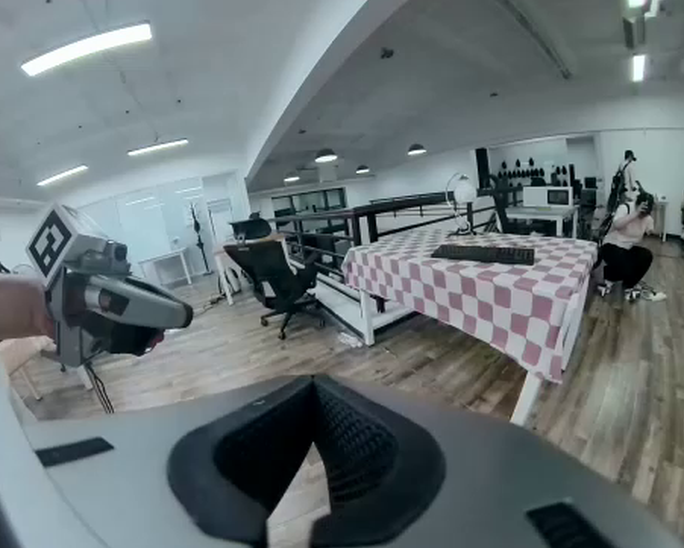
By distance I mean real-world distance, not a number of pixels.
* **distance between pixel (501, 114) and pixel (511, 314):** 25 ft
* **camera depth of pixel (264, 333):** 7 ft
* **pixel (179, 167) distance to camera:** 16 ft
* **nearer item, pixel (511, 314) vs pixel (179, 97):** Pixel (511, 314)
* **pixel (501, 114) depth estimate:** 17 ft
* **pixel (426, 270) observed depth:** 4 ft
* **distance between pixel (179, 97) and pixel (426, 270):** 17 ft
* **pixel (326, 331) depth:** 7 ft
